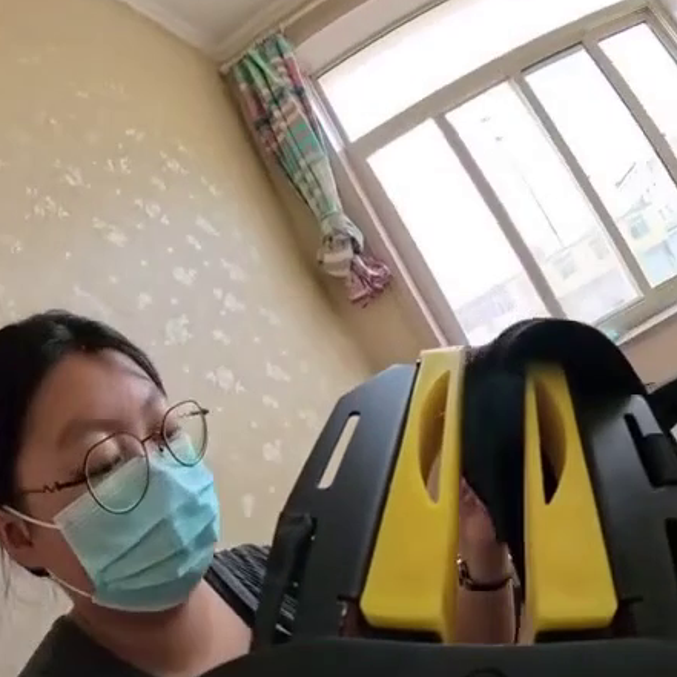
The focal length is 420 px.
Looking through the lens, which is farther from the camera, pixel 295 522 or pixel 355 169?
pixel 355 169

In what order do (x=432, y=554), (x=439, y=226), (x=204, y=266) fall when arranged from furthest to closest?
1. (x=439, y=226)
2. (x=204, y=266)
3. (x=432, y=554)

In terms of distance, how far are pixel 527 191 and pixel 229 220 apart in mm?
1134

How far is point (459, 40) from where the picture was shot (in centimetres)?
164.6

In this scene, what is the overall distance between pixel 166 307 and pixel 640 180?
171.3cm

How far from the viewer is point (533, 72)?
4.963ft

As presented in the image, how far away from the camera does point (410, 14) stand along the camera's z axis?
5.638 feet

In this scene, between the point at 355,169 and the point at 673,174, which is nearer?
the point at 673,174

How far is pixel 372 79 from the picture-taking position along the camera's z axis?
1.842m

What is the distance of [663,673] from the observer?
31 millimetres

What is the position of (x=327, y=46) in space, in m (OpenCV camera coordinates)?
(-0.143, -1.382, 1.831)

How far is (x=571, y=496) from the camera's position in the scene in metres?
0.065

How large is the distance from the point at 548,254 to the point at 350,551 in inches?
66.86

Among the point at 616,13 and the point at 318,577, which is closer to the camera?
the point at 318,577

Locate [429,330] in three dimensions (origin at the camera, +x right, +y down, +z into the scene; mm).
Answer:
(339, -30, 1596)

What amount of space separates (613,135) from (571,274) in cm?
62.5

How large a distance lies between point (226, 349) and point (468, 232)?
3.457 ft

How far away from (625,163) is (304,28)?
1.571 m

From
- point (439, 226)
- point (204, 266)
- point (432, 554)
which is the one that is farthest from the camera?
point (439, 226)

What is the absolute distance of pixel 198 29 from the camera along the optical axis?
5.622ft

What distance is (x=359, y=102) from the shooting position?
187.5 centimetres

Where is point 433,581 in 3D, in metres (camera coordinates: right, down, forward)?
(0.013, 0.038, 0.060)

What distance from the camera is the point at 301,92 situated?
1722 mm
